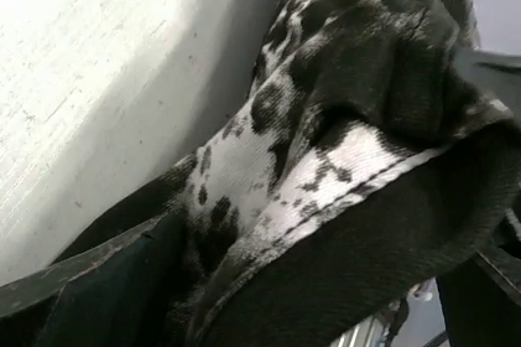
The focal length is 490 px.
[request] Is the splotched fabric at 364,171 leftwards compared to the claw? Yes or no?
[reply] no
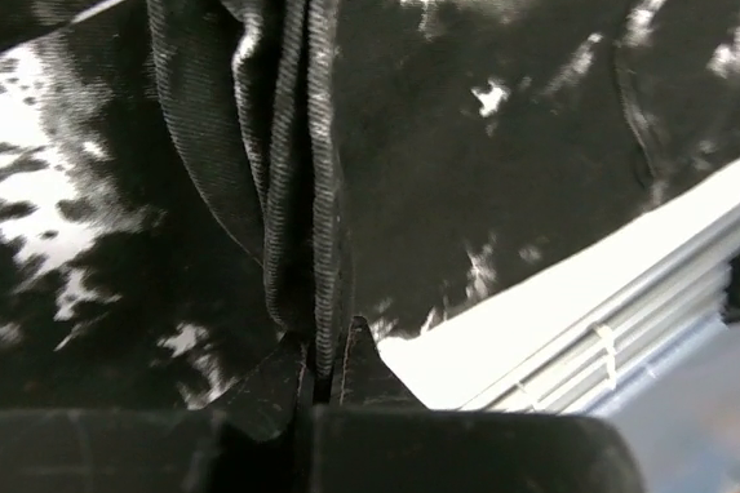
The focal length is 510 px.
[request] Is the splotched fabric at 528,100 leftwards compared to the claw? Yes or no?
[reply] no
